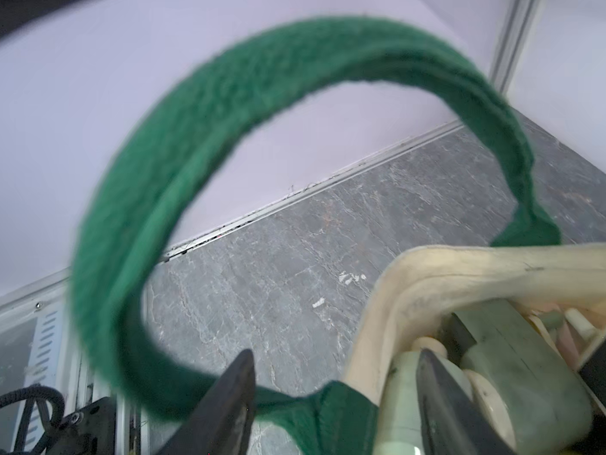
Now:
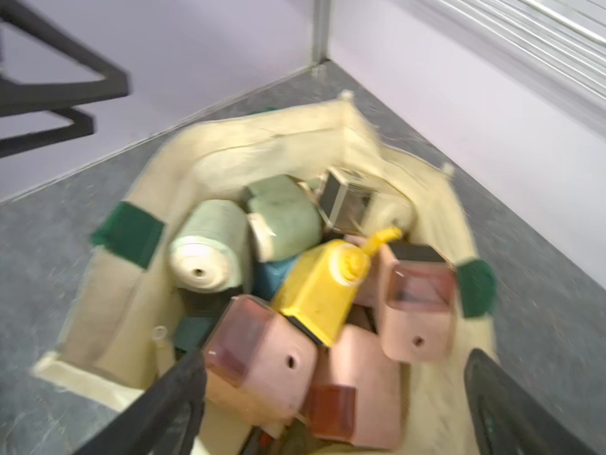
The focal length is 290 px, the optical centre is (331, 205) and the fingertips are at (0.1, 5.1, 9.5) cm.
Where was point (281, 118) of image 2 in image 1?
[557, 252]
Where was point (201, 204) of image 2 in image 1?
[406, 354]
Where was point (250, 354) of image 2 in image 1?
out of view
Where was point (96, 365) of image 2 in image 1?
out of view
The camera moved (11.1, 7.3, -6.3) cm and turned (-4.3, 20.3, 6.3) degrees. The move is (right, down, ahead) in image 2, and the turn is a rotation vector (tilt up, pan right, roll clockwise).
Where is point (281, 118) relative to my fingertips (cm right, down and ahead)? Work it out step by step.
Same point in image 1: (557, 252)
Lens distortion: small
Corrected for the turn = (557, 252) rotated by (4.3, -20.3, -6.3) degrees = (424, 208)
Disparity in x = 424 - 281 = 143 px
Pixels from centre = 424 - 331 = 93 px
Depth = (focal length * move right - pixels from centre * move ahead) / disparity = (290 * 11.1 - 93 * (-6.3)) / 143 = (3219 - (-585.9)) / 143 = 3804.9 / 143 = 26.6 cm
Right of the camera: about -4.6 cm
Down from the camera: about -7.4 cm
Offset = (right, down, depth) - fingertips = (-4.6, -7.4, 26.6) - (0.1, 5.1, 9.5) = (-4.7, -12.5, 17.1) cm
Would closing now pinch that exact spot? no
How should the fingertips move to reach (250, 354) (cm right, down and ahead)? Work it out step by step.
Same point in image 1: out of view, so can't triangulate
Depth: about 21.4 cm
Right of the camera: about -5.9 cm
Down from the camera: about 10.3 cm
Offset = (right, down, depth) - fingertips = (-5.9, 10.3, 21.4) - (0.1, 5.1, 9.5) = (-6.0, 5.2, 11.9) cm
Would closing now pinch that exact spot? no
